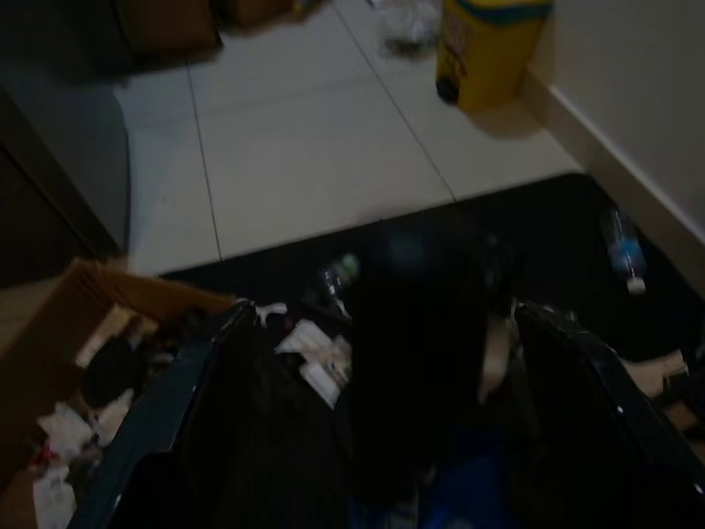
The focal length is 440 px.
Looking through the camera, point 227,42 is about 121.7 cm away.
The distance from the camera to point 255,209 is 86.0 cm.
From the viewpoint of this photo, point 419,46 is 116.2 cm away.
When point 475,81 and point 15,498 are compared by camera distance, the farther is point 475,81.
From the viewpoint of this photo, point 112,401 is 57.1 cm away.
